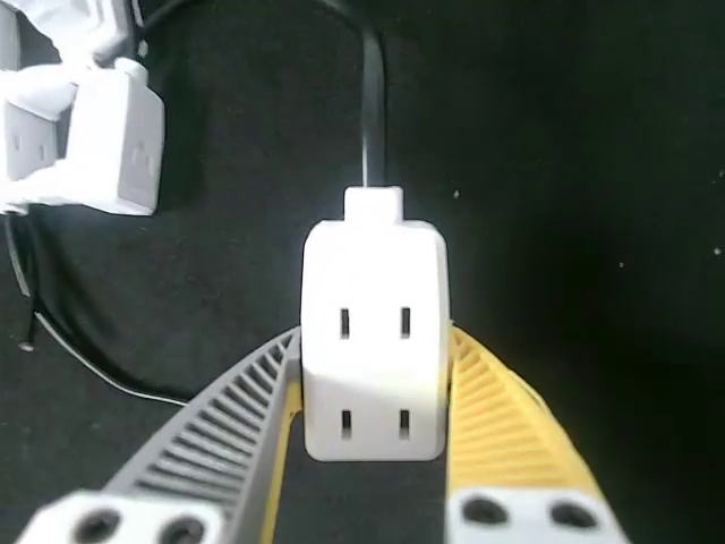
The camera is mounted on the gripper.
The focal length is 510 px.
I want to know how far pixel (480,26) is from pixel (224,254).
(A) 5 in
(B) 16 in
(C) 9 in
A
How far from the camera would you say pixel (270,125) is?
(A) 4 in
(B) 5 in
(C) 8 in
C
Quick one: pixel (480,26) or pixel (292,351), which is farther out from the camera?
(A) pixel (292,351)
(B) pixel (480,26)
B
Work out how far pixel (270,125) is from pixel (286,317).
(A) 1 in
(B) 6 in
(C) 3 in
C
What's the spatial distance between pixel (339,67) and pixel (292,351)?
(A) 5 in
(B) 3 in
A
Depth reading at pixel (339,67)?
(A) 8 in
(B) 21 in
(C) 13 in
A
